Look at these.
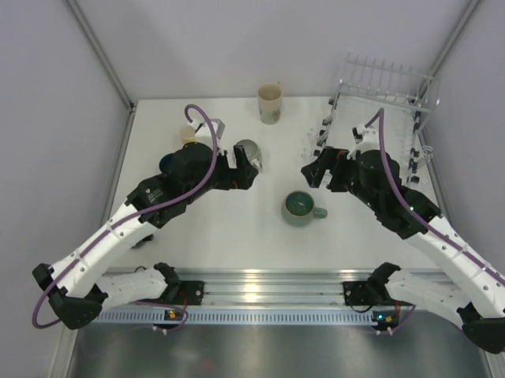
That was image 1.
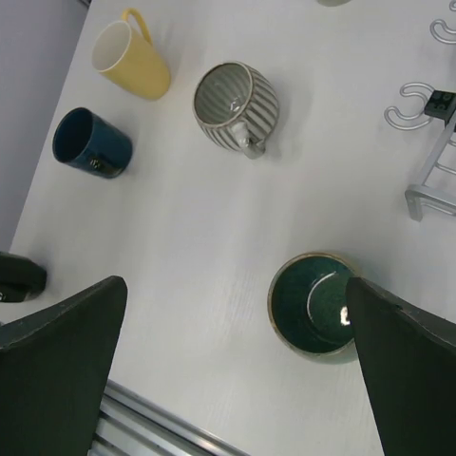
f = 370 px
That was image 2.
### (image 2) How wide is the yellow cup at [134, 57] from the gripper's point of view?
~0.088 m

